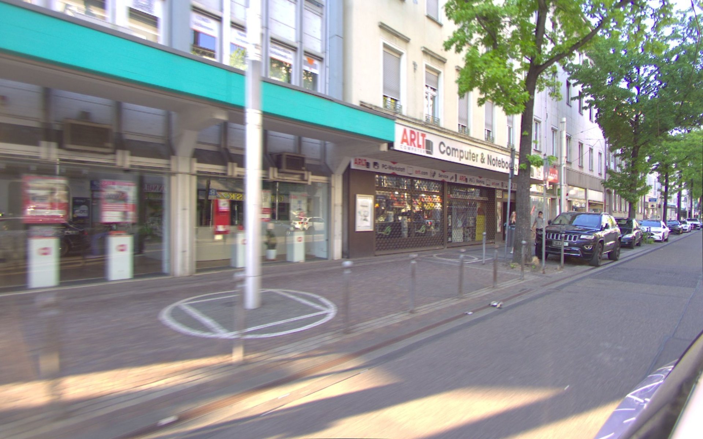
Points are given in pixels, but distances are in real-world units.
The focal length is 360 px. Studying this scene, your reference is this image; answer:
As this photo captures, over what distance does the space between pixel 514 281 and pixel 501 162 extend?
7.75 metres

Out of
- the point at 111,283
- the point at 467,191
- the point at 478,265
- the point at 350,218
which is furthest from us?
the point at 467,191

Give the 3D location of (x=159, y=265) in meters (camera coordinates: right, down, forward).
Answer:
(-4.87, 1.24, 9.42)

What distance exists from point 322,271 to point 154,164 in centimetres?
443

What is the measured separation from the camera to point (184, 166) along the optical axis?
8.16 m

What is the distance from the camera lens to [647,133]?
21378 millimetres

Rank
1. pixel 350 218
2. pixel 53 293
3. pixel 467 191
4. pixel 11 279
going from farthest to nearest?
pixel 467 191
pixel 350 218
pixel 11 279
pixel 53 293

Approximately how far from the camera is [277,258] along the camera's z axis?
11.7 metres

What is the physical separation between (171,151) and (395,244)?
808cm

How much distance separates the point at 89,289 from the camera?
6818mm

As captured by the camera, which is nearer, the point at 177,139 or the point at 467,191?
the point at 177,139

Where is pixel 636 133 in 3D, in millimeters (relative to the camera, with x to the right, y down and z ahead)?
(18079, -4927, 22708)

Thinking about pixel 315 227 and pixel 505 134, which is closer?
pixel 315 227

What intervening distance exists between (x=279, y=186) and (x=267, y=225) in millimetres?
2370

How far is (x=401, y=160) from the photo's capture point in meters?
13.0

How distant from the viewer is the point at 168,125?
8.48 meters

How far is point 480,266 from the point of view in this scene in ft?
34.6

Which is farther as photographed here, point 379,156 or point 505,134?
point 505,134

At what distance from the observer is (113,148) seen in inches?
292

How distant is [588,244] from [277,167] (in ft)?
33.2

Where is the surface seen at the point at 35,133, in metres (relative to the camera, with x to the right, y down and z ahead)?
(-5.76, -1.46, 6.73)

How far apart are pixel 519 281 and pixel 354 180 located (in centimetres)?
558

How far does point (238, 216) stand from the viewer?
11633mm
